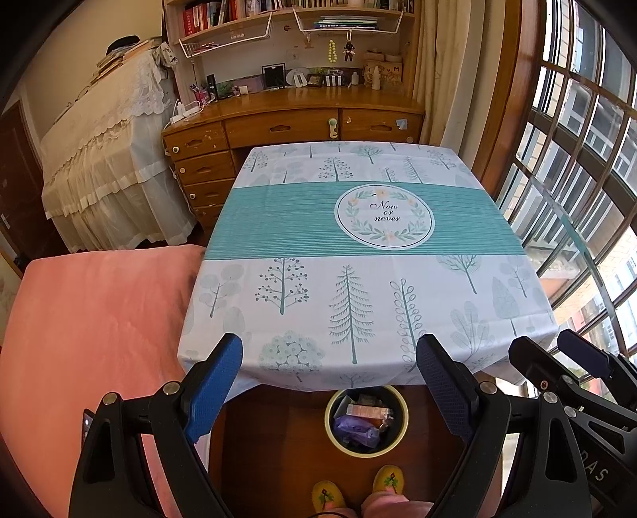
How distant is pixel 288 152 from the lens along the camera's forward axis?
689mm

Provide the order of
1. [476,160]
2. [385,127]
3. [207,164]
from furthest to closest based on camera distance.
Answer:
[207,164] > [385,127] > [476,160]

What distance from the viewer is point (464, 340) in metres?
0.319

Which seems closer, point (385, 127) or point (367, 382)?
point (367, 382)

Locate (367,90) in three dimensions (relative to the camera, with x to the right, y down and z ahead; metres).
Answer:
(0.202, -0.951, 0.987)

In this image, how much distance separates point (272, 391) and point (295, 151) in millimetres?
927

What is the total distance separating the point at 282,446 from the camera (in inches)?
30.95

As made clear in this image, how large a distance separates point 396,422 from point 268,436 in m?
0.528

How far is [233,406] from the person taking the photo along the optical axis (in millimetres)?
884

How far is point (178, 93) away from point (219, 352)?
5.106 ft

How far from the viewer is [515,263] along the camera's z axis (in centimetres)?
40.0

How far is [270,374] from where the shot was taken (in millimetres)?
331

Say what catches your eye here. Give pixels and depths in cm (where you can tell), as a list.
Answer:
- table (358, 287): 38.5 cm
- purple bag (356, 430): 65.6 cm
- pink bed (100, 319)
- pink box (366, 411): 70.1 cm
- round bin (403, 403): 64.1 cm
- barred window (577, 159)

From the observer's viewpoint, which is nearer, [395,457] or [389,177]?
[389,177]

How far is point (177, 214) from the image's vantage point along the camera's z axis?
4.135 ft

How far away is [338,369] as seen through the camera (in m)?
0.316

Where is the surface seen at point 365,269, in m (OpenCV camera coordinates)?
(0.062, -0.008, 0.406)

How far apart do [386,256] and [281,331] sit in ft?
0.721
